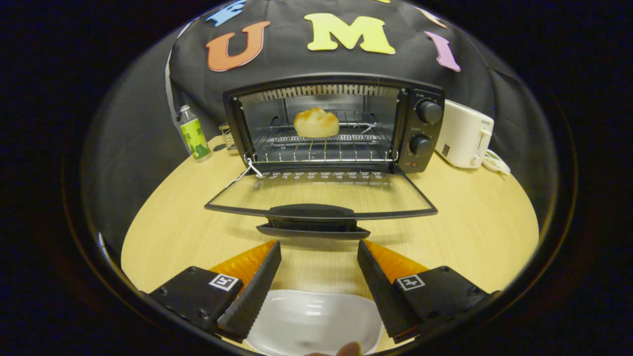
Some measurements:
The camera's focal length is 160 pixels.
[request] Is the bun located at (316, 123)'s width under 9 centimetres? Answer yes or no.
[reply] yes
